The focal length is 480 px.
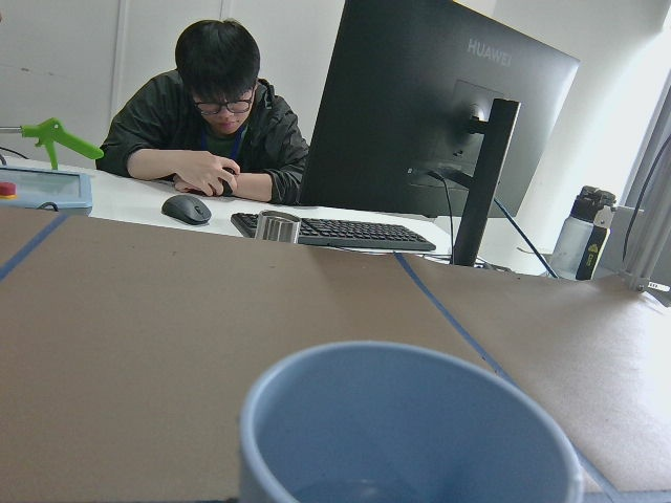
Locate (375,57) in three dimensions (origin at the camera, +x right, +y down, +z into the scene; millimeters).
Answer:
(51, -254, 638)

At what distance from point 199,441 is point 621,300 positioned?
2.124 feet

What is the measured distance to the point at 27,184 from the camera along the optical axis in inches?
33.64

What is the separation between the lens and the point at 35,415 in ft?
0.820

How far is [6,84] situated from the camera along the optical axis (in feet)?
6.894

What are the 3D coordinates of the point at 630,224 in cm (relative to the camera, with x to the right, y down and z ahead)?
(45.1, -3.9, 74.4)

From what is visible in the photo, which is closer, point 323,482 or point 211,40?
point 323,482

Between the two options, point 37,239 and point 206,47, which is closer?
point 37,239

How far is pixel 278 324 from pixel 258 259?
0.148 meters

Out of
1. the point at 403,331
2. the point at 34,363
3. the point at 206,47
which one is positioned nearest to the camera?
the point at 34,363

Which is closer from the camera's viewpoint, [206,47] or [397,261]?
[397,261]

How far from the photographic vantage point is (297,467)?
195mm

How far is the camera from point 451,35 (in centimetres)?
68.9

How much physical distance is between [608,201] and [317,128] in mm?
465

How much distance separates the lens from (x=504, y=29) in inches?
29.39

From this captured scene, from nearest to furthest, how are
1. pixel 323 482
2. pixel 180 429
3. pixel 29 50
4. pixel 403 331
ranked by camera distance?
pixel 323 482 → pixel 180 429 → pixel 403 331 → pixel 29 50

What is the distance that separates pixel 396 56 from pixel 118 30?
1962 mm

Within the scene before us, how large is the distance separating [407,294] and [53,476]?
37.6cm

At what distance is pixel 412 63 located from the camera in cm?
67.2

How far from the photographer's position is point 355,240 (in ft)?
3.314

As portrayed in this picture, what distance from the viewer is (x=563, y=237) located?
0.789 m

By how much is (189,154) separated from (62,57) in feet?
4.734

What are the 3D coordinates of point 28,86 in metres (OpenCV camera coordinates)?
(-1.357, -0.721, 2.127)
